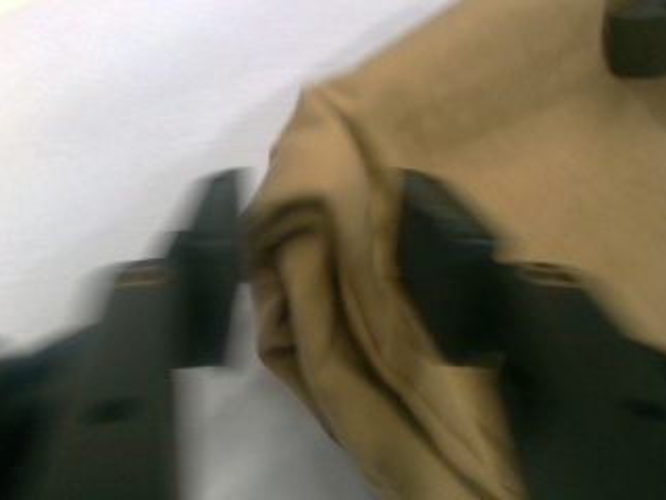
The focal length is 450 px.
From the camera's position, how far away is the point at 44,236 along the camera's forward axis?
0.451 feet

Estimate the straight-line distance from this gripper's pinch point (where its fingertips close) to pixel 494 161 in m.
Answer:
0.057

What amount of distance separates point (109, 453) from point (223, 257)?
0.125 ft

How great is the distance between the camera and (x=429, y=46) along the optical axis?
0.333ft

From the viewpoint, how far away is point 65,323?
12.9cm

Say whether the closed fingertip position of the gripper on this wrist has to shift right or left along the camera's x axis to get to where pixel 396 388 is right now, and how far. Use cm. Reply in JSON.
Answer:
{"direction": "right", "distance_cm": 2.0}

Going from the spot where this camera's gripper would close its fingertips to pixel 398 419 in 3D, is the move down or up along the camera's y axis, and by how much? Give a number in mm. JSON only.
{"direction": "down", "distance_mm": 43}

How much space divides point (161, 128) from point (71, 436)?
0.453ft

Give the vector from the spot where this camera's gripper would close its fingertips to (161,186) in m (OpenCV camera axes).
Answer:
(-0.054, -0.018, 0.045)

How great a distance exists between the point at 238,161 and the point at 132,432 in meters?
0.128

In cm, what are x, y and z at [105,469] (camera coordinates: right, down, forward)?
(-2.2, 2.1, 4.2)

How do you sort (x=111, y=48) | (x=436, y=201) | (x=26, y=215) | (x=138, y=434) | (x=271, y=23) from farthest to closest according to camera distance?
(x=271, y=23) → (x=111, y=48) → (x=26, y=215) → (x=436, y=201) → (x=138, y=434)

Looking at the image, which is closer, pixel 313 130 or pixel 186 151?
pixel 313 130

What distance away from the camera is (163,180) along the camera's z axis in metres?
0.153

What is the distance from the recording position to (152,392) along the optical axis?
5.0 centimetres

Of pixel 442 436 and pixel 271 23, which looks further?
pixel 271 23

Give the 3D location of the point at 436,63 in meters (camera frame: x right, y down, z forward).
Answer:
(0.022, -0.041, 0.102)

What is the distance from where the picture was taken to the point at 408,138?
0.108m

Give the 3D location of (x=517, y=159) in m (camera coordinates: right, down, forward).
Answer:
(0.051, -0.025, 0.131)

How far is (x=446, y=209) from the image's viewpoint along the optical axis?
86mm

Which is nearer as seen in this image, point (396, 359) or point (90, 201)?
point (396, 359)

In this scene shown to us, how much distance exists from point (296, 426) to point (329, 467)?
0.048ft

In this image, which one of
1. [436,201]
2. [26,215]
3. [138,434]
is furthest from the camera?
[26,215]

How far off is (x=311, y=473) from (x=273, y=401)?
0.89 inches

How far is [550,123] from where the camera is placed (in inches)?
5.28

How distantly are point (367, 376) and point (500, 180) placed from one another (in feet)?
0.218

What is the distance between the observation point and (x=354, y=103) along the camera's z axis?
96mm
